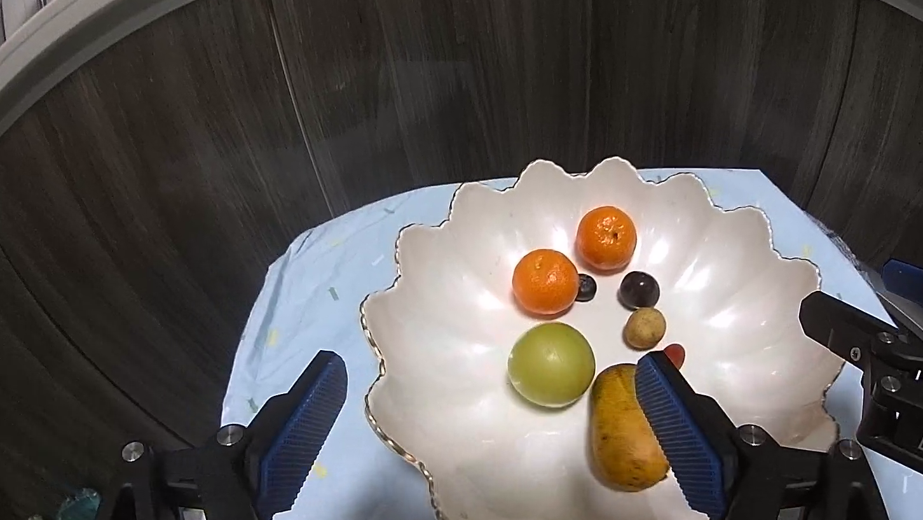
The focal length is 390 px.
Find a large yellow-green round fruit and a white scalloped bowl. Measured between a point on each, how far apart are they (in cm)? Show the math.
Large yellow-green round fruit: pixel (550, 359), depth ~ 19.2 cm
White scalloped bowl: pixel (507, 471), depth ~ 18.3 cm
Difference across the image ~ 6.5 cm
Depth difference = 19.2 - 18.3 = 0.9 cm
Straight-line distance = sqrt(difference across the image**2 + depth difference**2) = sqrt(6.5**2 + 0.9**2) = 6.6 cm
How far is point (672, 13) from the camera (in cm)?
40.5
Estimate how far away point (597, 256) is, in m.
0.28
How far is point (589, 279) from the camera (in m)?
0.28
